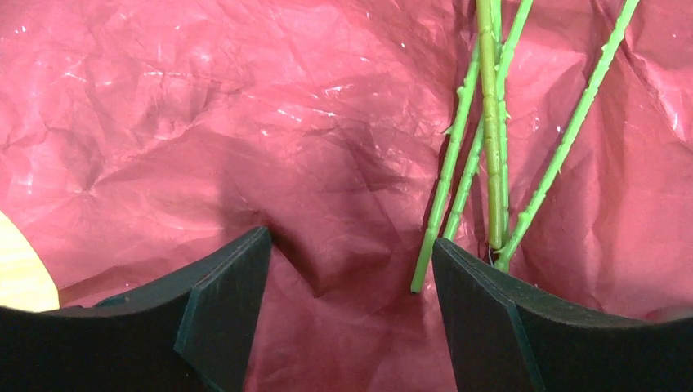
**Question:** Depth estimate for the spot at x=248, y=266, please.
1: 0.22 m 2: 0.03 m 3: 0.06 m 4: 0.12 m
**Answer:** 4: 0.12 m

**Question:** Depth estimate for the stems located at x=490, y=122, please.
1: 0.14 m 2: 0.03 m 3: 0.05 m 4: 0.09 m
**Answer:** 1: 0.14 m

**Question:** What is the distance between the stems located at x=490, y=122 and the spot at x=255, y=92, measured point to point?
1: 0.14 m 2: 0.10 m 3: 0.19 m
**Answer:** 2: 0.10 m

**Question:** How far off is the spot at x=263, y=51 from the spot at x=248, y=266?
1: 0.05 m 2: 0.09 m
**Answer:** 2: 0.09 m

